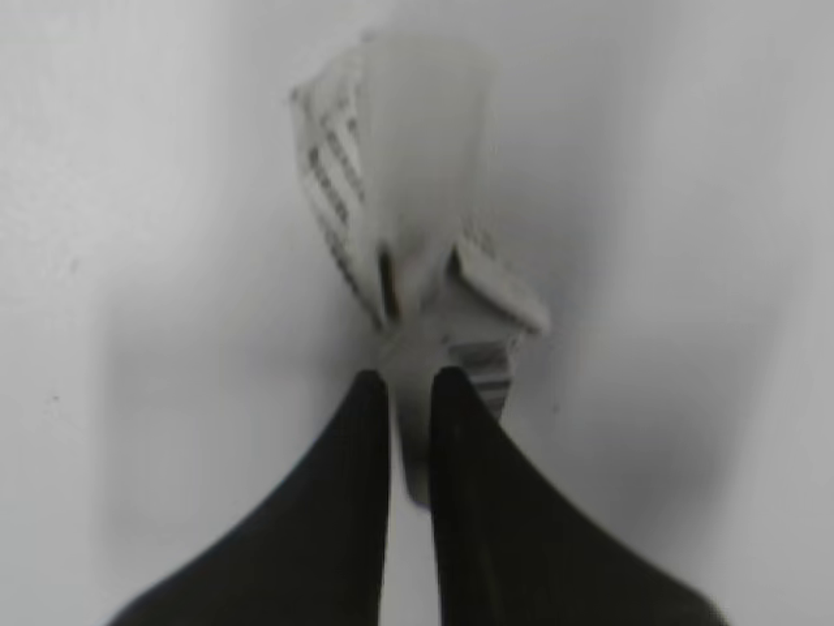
To center the waste paper located at (403, 196) on the gripper's axis, what sideways and vertical motion is required (mm)? Use signs: + is right and up.
Answer: -1, +41
how much further does the gripper need to advance to be level with the waste paper located at (403, 196)
(in mm)
Answer: 11
